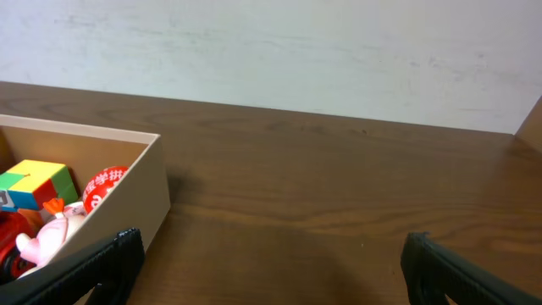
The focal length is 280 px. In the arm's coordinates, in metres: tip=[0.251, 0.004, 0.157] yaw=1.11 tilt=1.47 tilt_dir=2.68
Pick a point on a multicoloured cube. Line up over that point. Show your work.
Multicoloured cube: at (36, 181)
Where the gripper would land: below the image
Gap right in the image ≈ -0.237 m
Gap up in the image ≈ 0.161 m
Image right, in the arm's axes = (cos(yaw), sin(yaw)) = (cos(1.11), sin(1.11)) = (0.445, 0.896)
Image up, in the arm's axes = (-sin(yaw), cos(yaw)) = (-0.896, 0.445)
Move = gap right × image right + gap up × image up = -0.237 × (0.445, 0.896) + 0.161 × (-0.896, 0.445) = (-0.250, -0.141) m
New position = tip + move = (0.251, 0.004) + (-0.250, -0.141) = (0.001, -0.137) m
Length of the move = √((-0.250)² + (-0.141)²) = 0.287 m
Lined up before the move (within 0.02 m)? 0.287 ≥ 0.02, so no
